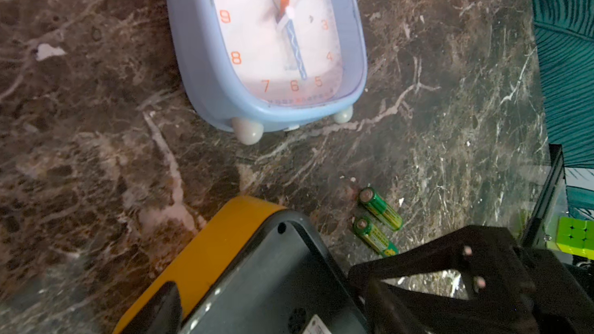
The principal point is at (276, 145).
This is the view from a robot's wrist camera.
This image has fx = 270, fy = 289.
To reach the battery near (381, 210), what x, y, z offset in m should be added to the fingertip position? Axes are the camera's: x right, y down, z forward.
(0.085, -0.001, 0.114)
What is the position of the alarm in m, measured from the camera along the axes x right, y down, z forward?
(-0.002, -0.051, 0.121)
